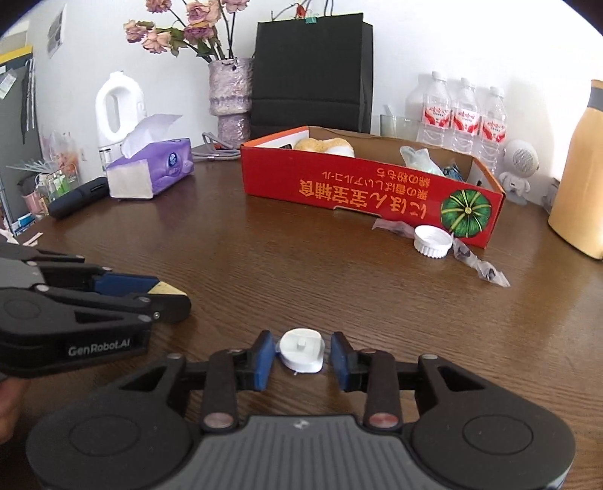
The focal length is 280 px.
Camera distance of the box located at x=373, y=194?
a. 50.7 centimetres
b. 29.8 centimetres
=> b
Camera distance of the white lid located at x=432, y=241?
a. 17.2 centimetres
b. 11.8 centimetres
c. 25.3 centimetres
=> c
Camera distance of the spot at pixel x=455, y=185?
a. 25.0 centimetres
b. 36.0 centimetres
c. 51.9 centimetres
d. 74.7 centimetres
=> a
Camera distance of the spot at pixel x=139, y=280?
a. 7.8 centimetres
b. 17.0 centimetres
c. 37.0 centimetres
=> b
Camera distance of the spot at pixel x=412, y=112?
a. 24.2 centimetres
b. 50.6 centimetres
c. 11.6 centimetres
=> b
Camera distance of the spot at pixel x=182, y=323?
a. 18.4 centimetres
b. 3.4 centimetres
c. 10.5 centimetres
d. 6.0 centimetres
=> a
